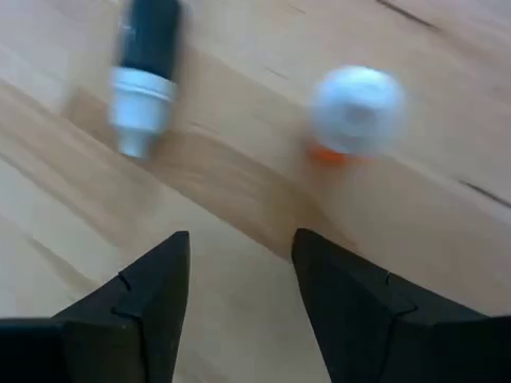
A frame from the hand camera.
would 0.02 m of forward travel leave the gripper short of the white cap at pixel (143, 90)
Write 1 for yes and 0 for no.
0
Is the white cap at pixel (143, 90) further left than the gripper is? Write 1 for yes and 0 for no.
1
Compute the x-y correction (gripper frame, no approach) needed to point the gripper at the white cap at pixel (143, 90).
left: 0.032 m, up: 0.048 m
